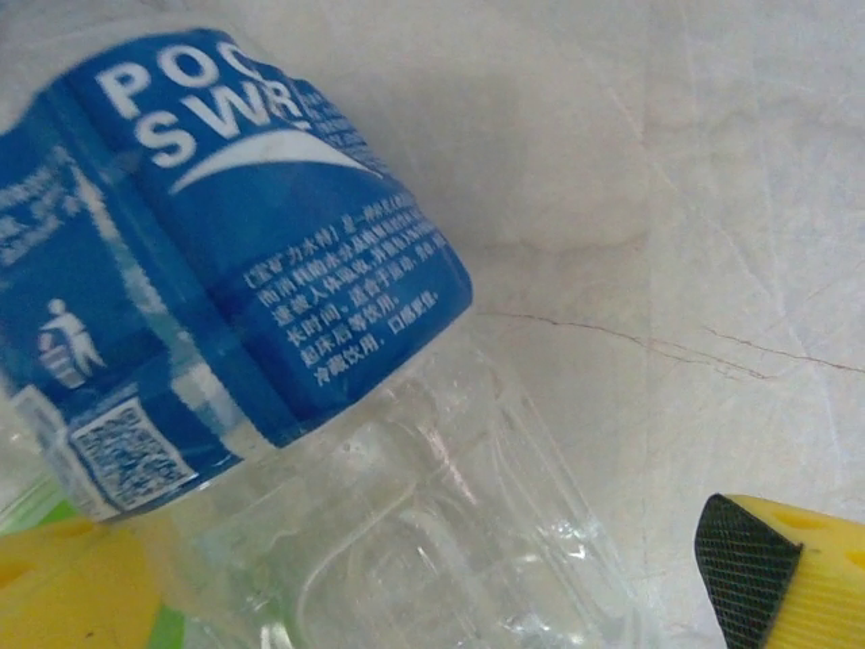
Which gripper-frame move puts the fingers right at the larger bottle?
Left: 2.5 cm, then up: 3.8 cm, then back: 1.2 cm

